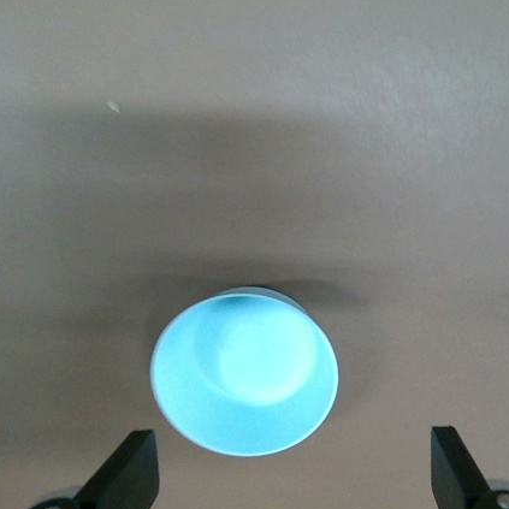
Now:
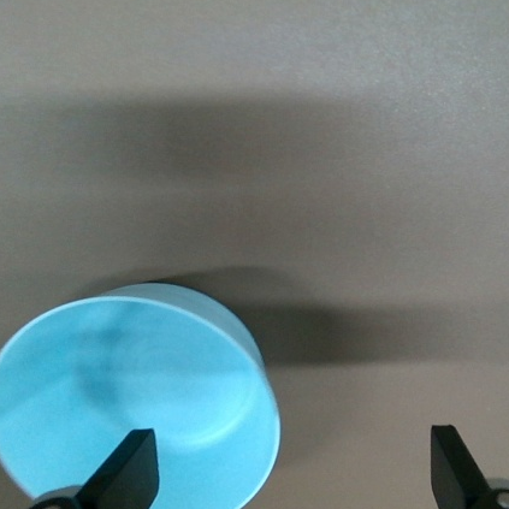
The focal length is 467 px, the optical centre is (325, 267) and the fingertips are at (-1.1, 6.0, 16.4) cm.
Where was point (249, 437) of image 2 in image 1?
[310, 393]
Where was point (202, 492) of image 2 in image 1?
[274, 430]
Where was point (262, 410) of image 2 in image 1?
[323, 373]
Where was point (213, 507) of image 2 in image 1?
[283, 438]
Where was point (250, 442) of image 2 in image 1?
[311, 396]
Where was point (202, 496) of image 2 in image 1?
[274, 432]
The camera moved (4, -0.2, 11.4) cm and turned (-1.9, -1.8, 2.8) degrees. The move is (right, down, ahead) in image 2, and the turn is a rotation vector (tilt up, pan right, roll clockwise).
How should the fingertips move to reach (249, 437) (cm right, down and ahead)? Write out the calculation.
Match in image 1: (310, 393)
Lens distortion: small
Without the rotation = (310, 393) rotated by (1.9, 1.8, -2.8) degrees = (330, 377)
Disparity in x = 330 - 249 = 81 px
Pixels from centre = 330 - 325 = 5 px
Depth = (focal length · move right - pixels from centre · move ahead) / disparity = (467 · 4 - 5 · 11.4) / 81 = (1868 - 57) / 81 = 1811 / 81 = 22.4 cm
Right of the camera = (x - centre x) · depth / focal length = (249 - 325) · 22.4 / 467 = -3.6 cm
Down from the camera = (y - centre y) · depth / focal length = (437 - 267) · 22.4 / 467 = 8.2 cm
From the fingertips = (right, down, depth) - fingertips = (-3.6, 8.2, 22.4) - (-1.1, 6.0, 16.4) = (-2.5, 2.2, 6.0) cm
Between the fingers? no
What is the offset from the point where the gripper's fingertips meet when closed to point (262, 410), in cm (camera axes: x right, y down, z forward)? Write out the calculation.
Match in image 1: (323, 373)
Lens distortion: small
Without the rotation = (323, 373) rotated by (1.9, 1.8, -2.8) degrees = (342, 357)
Disparity in x = 342 - 262 = 80 px
Pixels from centre = 342 - 325 = 17 px
Depth = (focal length · move right - pixels from centre · move ahead) / disparity = (467 · 4 - 17 · 11.4) / 80 = (1868 - 193.8) / 80 = 1674.2 / 80 = 20.9 cm
Right of the camera = (x - centre x) · depth / focal length = (262 - 325) · 20.9 / 467 = -2.8 cm
Down from the camera = (y - centre y) · depth / focal length = (410 - 267) · 20.9 / 467 = 6.4 cm
From the fingertips = (right, down, depth) - fingertips = (-2.8, 6.4, 20.9) - (-1.1, 6.0, 16.4) = (-1.7, 0.4, 4.5) cm
Between the fingers? no
